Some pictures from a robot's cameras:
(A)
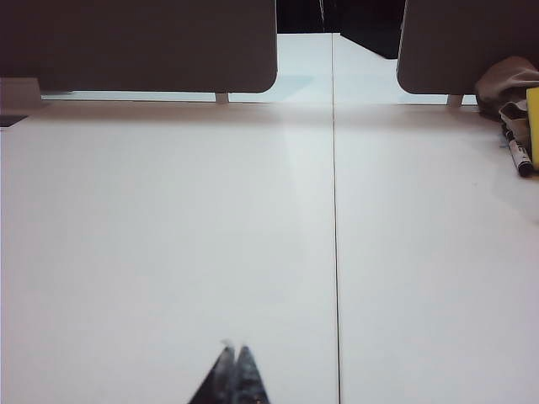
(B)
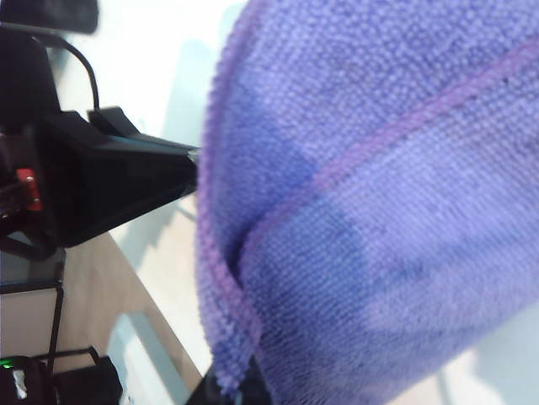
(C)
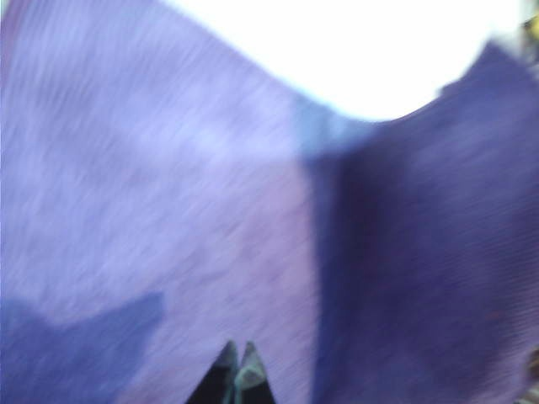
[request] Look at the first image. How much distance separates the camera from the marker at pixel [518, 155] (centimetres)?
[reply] About 46.3 cm
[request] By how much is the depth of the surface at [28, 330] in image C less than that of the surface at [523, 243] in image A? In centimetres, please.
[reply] 23.4 cm
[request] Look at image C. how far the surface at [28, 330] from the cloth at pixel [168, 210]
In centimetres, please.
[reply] About 5.4 cm
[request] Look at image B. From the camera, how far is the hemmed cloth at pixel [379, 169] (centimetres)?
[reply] About 10.6 cm
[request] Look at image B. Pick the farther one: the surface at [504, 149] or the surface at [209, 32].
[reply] The surface at [209, 32]
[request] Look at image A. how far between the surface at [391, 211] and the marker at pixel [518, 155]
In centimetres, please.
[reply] About 20.2 cm
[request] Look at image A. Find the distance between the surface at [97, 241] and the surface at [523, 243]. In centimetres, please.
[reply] About 38.8 cm
